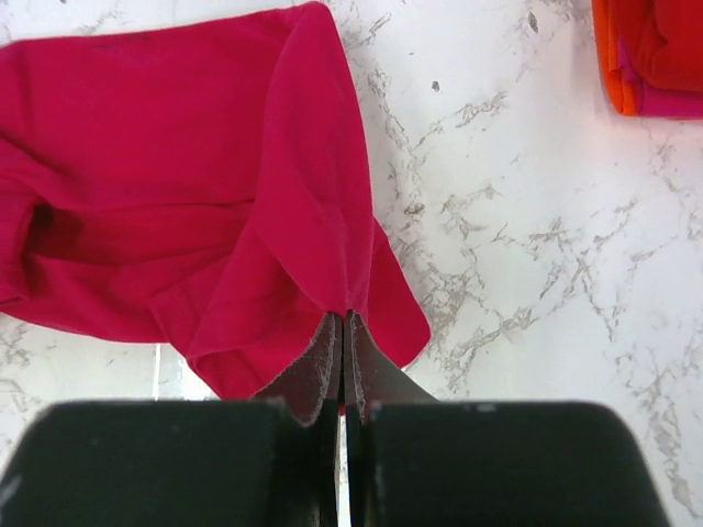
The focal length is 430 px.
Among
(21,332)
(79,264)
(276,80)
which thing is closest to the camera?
(276,80)

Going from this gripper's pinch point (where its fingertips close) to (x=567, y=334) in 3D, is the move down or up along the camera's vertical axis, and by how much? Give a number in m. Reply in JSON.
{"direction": "down", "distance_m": 0.024}

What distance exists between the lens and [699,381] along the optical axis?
0.272 meters

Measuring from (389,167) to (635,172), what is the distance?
0.162 meters

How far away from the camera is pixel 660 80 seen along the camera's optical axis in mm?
226

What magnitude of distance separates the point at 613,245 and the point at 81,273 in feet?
1.069

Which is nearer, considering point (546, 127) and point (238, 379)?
point (238, 379)

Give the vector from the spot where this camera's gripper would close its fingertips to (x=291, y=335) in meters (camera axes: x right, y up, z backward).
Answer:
(-0.031, -0.019, -0.093)

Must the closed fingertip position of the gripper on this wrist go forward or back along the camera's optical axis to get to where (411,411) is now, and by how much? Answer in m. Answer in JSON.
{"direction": "back", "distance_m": 0.115}

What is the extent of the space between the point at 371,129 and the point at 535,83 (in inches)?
4.46

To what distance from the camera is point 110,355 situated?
264 mm

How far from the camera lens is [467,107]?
27.9 centimetres

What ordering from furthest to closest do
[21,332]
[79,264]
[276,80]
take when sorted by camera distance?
[21,332] → [79,264] → [276,80]

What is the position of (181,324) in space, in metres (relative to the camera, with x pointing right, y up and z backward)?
(-0.097, -0.035, -0.247)

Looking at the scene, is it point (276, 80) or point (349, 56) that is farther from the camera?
point (349, 56)

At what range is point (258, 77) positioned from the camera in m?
0.273

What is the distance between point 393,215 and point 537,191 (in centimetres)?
9.5

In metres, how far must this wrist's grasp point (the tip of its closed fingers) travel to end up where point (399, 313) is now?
0.113

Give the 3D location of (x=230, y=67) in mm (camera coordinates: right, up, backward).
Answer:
(-76, 125, -271)

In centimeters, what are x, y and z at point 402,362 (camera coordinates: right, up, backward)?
(3.2, -5.9, -25.8)

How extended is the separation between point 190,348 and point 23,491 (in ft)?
0.721

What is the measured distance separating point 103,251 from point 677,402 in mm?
370

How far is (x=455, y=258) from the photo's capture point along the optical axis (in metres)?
0.273

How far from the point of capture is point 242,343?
0.759ft

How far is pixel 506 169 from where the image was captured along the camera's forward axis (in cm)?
27.7

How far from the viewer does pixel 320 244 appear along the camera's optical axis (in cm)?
20.2

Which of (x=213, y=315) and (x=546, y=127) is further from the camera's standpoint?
(x=546, y=127)
